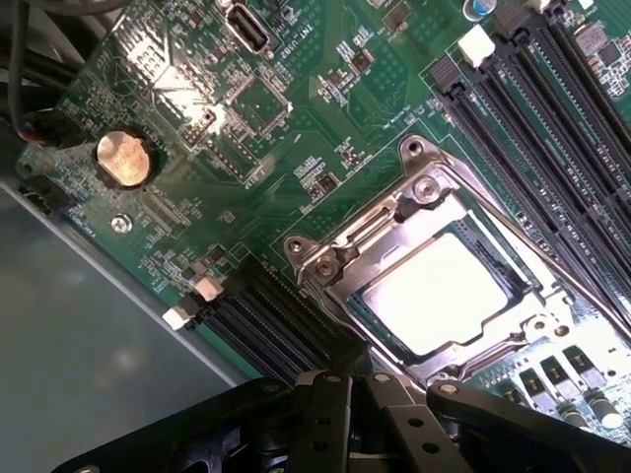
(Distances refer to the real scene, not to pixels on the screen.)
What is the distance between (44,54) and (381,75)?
0.127 m

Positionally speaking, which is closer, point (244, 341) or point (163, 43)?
point (163, 43)

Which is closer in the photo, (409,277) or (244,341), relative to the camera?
(409,277)

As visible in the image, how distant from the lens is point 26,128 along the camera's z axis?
115mm

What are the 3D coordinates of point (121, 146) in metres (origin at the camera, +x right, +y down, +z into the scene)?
(-0.068, -0.033, 0.135)

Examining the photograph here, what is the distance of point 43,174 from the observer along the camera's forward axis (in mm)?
148

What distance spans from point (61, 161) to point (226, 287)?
0.080 metres

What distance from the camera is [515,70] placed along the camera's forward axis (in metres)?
0.115

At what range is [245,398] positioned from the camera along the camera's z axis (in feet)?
0.316

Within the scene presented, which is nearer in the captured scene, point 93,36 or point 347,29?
point 347,29

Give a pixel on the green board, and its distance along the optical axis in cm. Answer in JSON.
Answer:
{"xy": [295, 129], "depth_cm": 13.2}

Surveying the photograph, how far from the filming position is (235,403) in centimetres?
9.4

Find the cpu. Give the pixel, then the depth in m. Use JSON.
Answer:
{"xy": [438, 293], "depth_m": 0.142}

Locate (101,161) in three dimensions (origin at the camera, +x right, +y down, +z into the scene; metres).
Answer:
(-0.077, -0.029, 0.138)

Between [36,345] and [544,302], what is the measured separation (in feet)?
0.706

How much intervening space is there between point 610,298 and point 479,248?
0.055 meters

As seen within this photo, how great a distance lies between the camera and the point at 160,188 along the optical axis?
146mm

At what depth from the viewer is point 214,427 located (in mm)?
85

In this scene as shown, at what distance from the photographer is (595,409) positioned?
0.161 metres

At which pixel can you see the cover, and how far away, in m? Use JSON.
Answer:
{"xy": [389, 228], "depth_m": 0.135}
